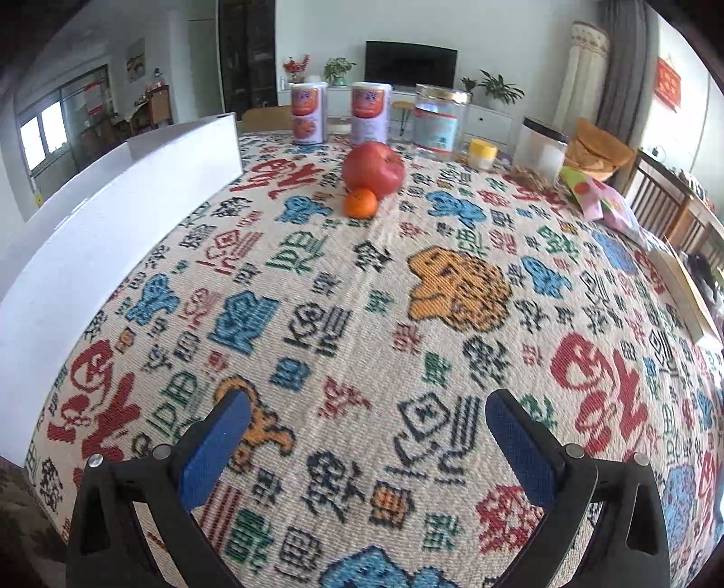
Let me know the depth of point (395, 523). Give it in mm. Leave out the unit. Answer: 110
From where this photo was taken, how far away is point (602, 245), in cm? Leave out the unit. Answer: 28.9
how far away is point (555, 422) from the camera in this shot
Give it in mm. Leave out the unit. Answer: 142
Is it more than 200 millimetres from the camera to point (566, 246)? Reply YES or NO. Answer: YES
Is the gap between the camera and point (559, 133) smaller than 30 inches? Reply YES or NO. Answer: YES
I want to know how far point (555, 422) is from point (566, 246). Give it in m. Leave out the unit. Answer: 0.234
